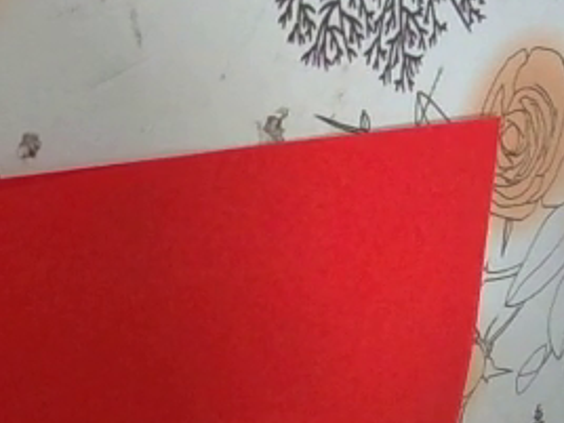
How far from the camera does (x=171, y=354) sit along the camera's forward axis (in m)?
0.092

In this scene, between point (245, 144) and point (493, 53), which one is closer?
point (245, 144)

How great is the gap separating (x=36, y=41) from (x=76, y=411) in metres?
0.038

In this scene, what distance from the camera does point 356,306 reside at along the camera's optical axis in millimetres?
114

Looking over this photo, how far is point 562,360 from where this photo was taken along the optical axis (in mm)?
164

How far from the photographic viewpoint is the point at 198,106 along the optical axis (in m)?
0.090

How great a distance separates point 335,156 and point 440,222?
2.5 cm

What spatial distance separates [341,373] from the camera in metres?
0.115

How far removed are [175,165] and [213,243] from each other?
0.035 feet

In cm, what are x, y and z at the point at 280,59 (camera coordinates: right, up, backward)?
(0.0, 1.7, -9.7)

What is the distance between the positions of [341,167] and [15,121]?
45 millimetres

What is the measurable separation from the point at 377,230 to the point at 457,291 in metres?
0.023

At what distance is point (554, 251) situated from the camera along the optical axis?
151mm

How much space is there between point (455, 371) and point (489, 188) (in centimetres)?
2.9

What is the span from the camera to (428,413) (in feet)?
0.434

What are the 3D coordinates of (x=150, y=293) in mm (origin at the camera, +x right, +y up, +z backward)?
(-14, -9, -88)

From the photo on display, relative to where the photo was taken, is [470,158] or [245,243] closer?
[245,243]

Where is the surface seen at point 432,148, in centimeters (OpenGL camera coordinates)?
(2.0, 0.8, -11.8)

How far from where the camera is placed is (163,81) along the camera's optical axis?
86mm

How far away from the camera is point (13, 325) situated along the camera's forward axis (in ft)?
0.254
